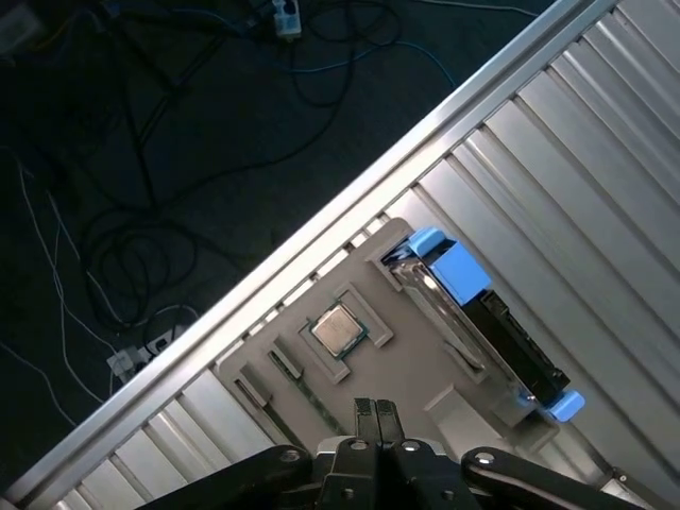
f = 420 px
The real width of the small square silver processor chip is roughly 3.3 cm.
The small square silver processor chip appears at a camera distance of 35.0 cm.
